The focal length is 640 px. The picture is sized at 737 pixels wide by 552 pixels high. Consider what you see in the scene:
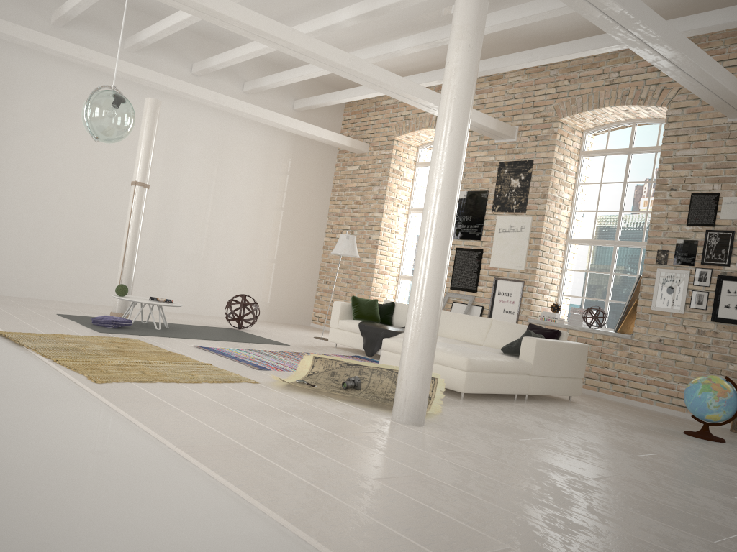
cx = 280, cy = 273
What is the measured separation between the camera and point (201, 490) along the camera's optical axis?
2.68 m

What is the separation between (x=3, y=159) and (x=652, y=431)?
8775mm

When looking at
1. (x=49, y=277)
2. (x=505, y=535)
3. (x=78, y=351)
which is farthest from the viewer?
(x=49, y=277)

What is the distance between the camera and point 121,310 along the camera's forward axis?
29.5 feet

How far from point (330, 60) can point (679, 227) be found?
15.2 ft

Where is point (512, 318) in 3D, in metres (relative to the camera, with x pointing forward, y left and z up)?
(9.33, -3.38, -0.67)

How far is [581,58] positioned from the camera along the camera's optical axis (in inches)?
354

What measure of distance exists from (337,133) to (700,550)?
10918 mm

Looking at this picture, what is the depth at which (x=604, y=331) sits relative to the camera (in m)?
8.22

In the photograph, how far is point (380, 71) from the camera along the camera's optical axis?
7.95 metres

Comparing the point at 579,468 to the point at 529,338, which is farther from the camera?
the point at 529,338

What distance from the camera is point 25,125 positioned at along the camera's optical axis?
31.0 ft

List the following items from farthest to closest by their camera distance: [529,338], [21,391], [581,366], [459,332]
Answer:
1. [459,332]
2. [581,366]
3. [529,338]
4. [21,391]

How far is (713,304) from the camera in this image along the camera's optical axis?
728cm

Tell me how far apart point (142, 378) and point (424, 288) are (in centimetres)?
217

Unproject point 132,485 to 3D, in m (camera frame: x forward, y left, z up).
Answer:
(2.62, 0.60, -0.87)

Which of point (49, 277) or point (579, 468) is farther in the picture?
point (49, 277)

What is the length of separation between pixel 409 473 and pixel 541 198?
22.8 ft

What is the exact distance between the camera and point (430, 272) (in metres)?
4.57

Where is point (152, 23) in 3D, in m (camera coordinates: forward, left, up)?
(10.47, 2.09, 4.07)

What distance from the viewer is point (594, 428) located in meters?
5.66

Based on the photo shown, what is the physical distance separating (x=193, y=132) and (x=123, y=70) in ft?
6.49

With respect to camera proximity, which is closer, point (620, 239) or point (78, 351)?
point (78, 351)
